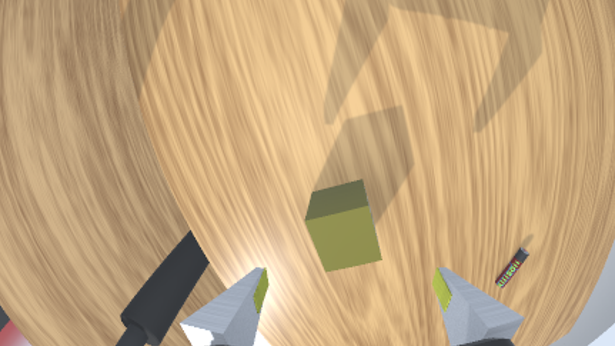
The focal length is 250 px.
Operator: how far forward must the claw go to be level with the block
Use cm. Number only.
Robot: 2.2
Operator: For a straight-on approach to the block, what lateral and vertical repositioning does the gripper need first in cm? Number only. Count right and up as positive.
Robot: (-0.6, 2.6)
Operator: need to line up on the battery, how much each way
Use cm. Number only. Count right and up as positive.
Robot: (18.4, -5.9)
Operator: What is the depth gap between the gripper fingertips and the battery, along the approach direction only in cm? Number only.
Robot: 5.9
Operator: Gripper-to-spot at (334, 167) alignment offset, please. Use cm. Number only. Use signs: + is right and up.
Robot: (-1.2, 5.2)
Operator: What is the forward (approach-axis) distance from the jaw tips to the spot at (334, 167) in cm? Number only.
Robot: 6.5
Operator: In the direction the gripper is pointing, how far off is the spot at (558, 99) in cm? Number only.
Robot: 6.0
